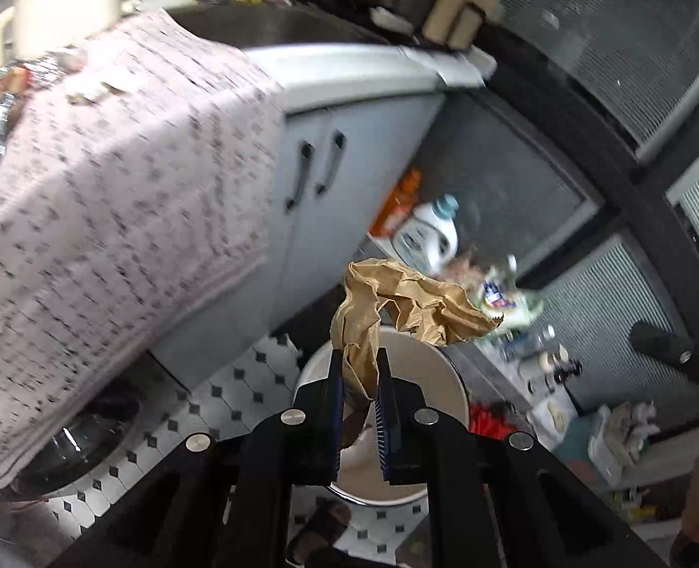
In three-dimensional space, how far apart are the crumpled brown paper near x=406, y=305 and the surface at x=463, y=405 (centimetres)? Round it. Spell it out.
Thirty-three centimetres
How far off is the surface at x=463, y=405 from whoever took this picture (centimetres)? Round it. Spell it out.
Thirty-nine centimetres
Guess how far the surface at x=199, y=214 is from the lens. In centimetres, please. Round it. Spell it out.
Twenty-nine centimetres
Who's closer to the camera, the surface at x=178, y=313 or the crumpled brown paper near x=406, y=305?
The crumpled brown paper near x=406, y=305
Need the closer of the surface at x=587, y=226 and the surface at x=265, y=93 to the camera.
The surface at x=265, y=93
